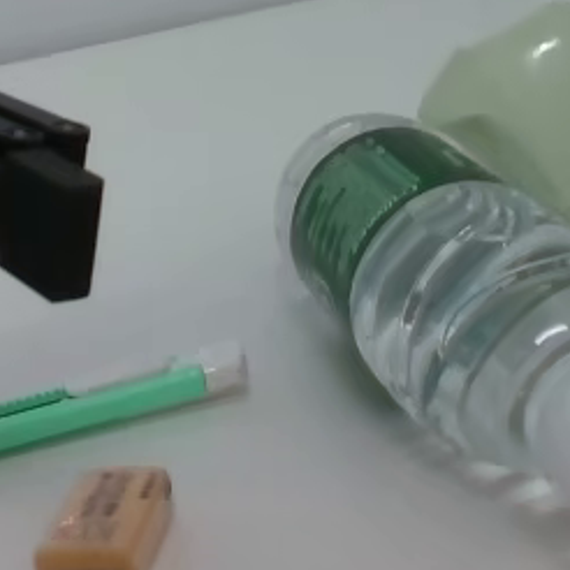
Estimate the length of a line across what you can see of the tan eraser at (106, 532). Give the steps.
Physical size ≈ 2.5 cm
Endpoints: (52, 532), (165, 532)
Apparent size = 165 - 52 = 113 px
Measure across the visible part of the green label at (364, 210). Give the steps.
Physical size ≈ 5.3 cm
Endpoints: (299, 271), (442, 139)
Apparent size = √((442 - 299)² + (271 - 139)²) = 195 px
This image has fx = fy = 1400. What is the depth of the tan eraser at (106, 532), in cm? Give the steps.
Depth = focal length × physical size / apparent size = 1400 × 2.5 / 113 = 31.0 cm
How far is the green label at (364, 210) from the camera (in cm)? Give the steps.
Depth = focal length × physical size / apparent size = 1400 × 5.3 / 195 = 38.1 cm
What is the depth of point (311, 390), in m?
0.39
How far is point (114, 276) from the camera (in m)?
0.48
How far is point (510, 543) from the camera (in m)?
0.31
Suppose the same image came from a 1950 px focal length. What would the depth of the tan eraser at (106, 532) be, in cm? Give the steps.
Depth = focal length × physical size / apparent size = 1950 × 2.5 / 113 = 43.1 cm
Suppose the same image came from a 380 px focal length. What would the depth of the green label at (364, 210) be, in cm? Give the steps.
Depth = focal length × physical size / apparent size = 380 × 5.3 / 195 = 10.3 cm
